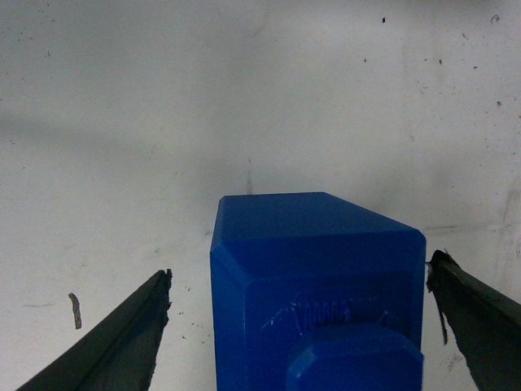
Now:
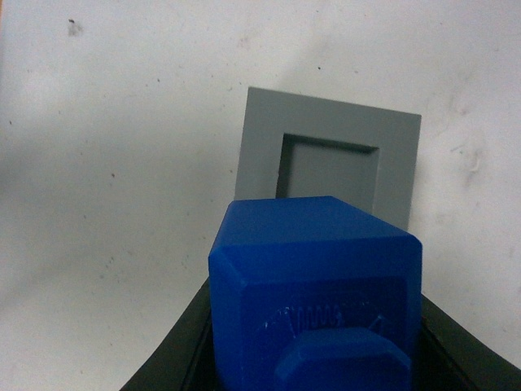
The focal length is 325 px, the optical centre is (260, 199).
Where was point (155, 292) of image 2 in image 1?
[24, 47]
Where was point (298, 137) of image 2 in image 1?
out of view
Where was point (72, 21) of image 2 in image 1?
out of view
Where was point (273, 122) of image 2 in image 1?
out of view
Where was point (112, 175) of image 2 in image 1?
out of view
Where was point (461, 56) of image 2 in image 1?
out of view
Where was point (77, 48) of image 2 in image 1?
out of view
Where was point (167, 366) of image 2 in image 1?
on the gripper
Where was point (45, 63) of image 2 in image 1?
out of view
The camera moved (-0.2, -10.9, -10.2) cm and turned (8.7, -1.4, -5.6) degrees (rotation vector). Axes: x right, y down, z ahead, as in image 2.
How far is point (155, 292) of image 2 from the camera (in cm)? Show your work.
Same point in image 1: (24, 47)
Lens distortion: small
Without the rotation = (24, 47) rotated by (-8.7, 1.4, 5.6) degrees = (62, 86)
Shift in y = 86 - 292 = -206 px
Pixels from centre = 86 - 199 = -113 px
Depth = (focal length * move down - pixels from centre * move ahead) / shift = (325 * (-10.9) - (-113) * (-10.2)) / (-206) = (-3542.5 - 1152.6) / (-206) = -4695.1 / (-206) = 22.8 cm
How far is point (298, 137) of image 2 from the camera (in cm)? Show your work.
Same point in image 1: out of view, so can't triangulate
Estimated depth ~ 16.4 cm
